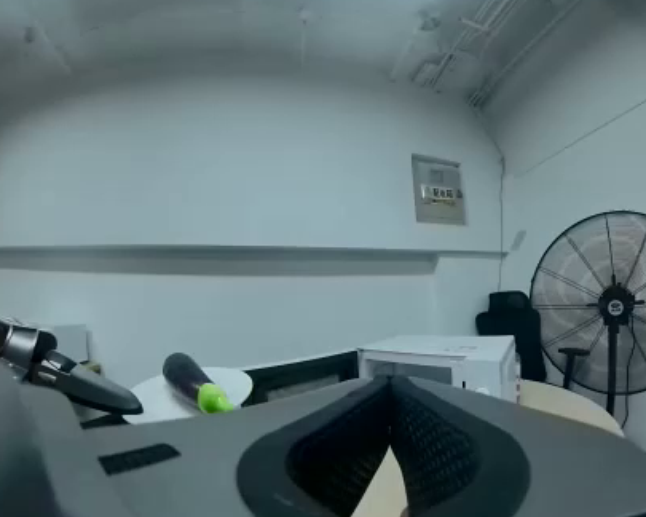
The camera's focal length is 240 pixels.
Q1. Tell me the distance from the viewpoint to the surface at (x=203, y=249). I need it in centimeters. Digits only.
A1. 152.6

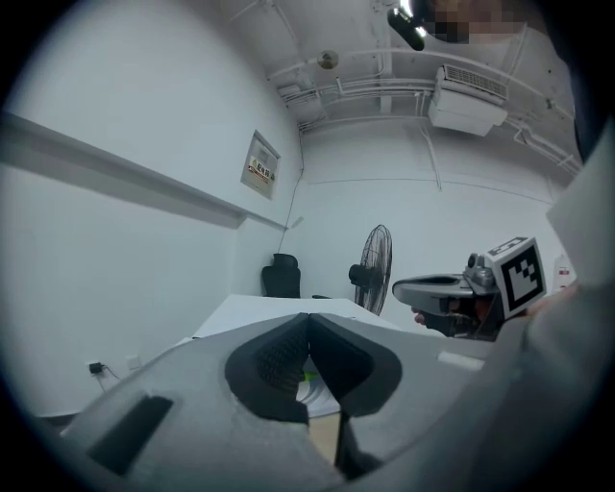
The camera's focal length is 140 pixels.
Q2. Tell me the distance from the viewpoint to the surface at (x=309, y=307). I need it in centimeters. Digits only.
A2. 40.1

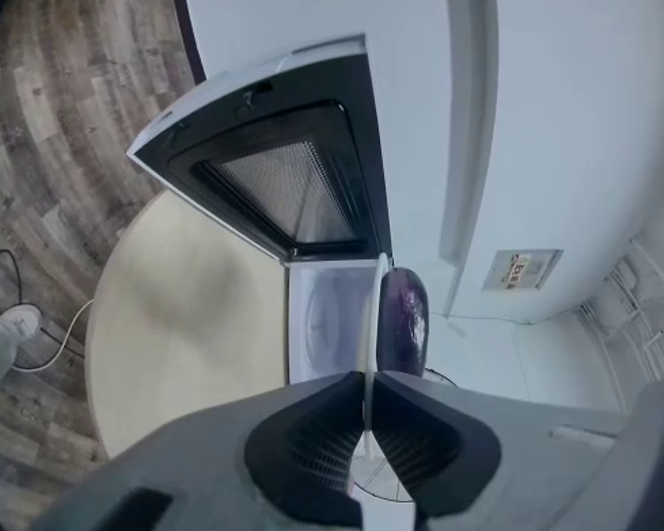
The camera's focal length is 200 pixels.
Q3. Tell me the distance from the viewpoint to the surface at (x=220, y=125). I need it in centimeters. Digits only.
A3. 14.1

